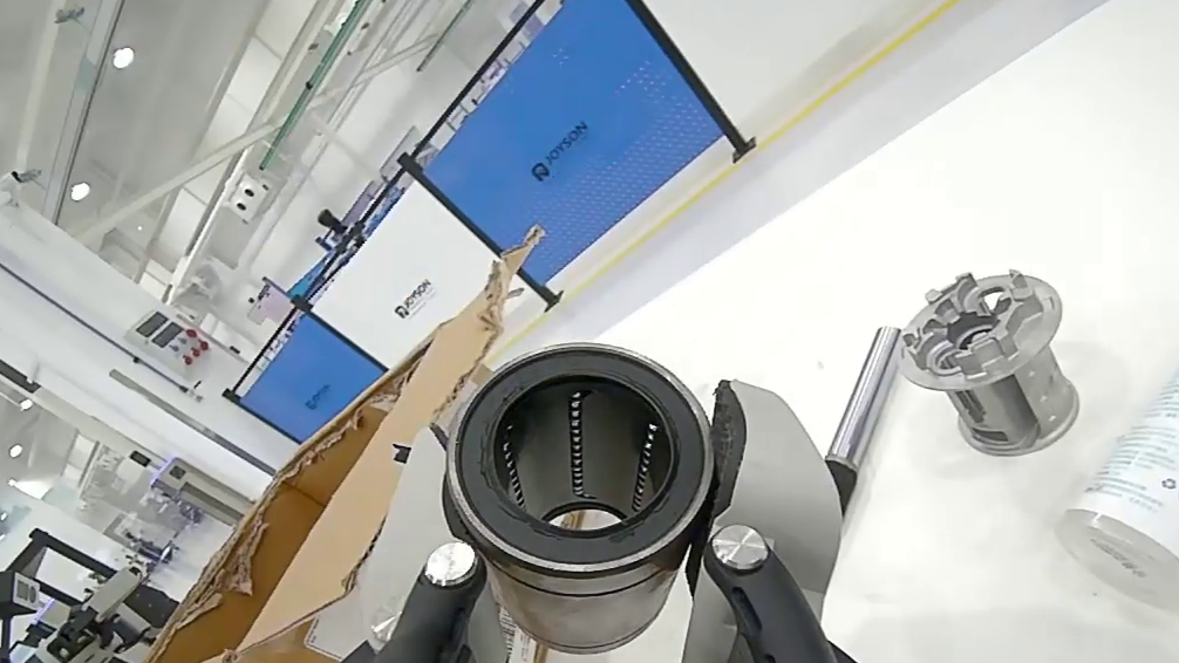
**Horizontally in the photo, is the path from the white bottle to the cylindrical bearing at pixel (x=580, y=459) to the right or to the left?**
Left

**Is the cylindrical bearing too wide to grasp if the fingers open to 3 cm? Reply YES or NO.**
YES

